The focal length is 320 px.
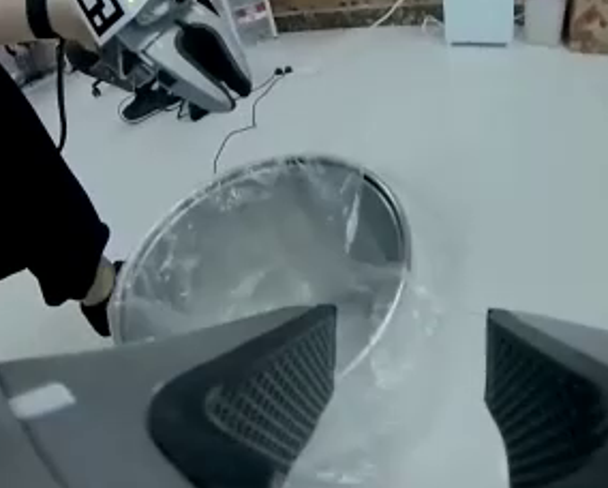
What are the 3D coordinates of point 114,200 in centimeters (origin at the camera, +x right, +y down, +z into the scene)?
(-59.5, -10.9, 101.3)

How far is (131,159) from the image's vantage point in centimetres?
117.8

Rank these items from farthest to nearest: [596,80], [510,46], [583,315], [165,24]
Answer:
[510,46] > [596,80] > [583,315] > [165,24]

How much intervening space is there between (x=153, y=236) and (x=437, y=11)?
178.9 cm

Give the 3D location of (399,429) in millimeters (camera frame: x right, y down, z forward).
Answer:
(108, 247, 405)

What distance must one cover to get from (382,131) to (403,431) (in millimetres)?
708

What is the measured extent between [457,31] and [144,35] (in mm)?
1314

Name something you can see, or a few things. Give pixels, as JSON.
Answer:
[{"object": "bagged basket", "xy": [262, 249]}]

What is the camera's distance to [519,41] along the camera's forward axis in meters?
1.002

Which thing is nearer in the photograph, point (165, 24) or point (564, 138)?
point (165, 24)

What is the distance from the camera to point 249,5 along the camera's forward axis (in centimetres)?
172.6

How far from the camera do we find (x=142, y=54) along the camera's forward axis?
0.887 feet

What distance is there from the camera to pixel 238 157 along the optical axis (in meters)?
0.957

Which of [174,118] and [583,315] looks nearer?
[583,315]

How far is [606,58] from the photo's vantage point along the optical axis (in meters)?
0.732

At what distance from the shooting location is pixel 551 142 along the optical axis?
0.594 metres

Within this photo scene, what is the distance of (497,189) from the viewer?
1.883 ft

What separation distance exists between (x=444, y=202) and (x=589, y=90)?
69.8cm
